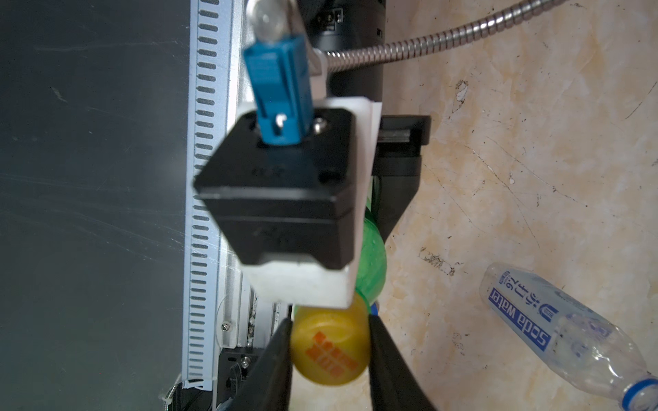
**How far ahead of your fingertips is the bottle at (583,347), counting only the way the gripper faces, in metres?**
About 0.060 metres along the axis.

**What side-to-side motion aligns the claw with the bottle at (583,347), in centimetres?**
20.9 centimetres to the right.

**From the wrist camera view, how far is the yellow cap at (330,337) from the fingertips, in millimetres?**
Approximately 19 millimetres.

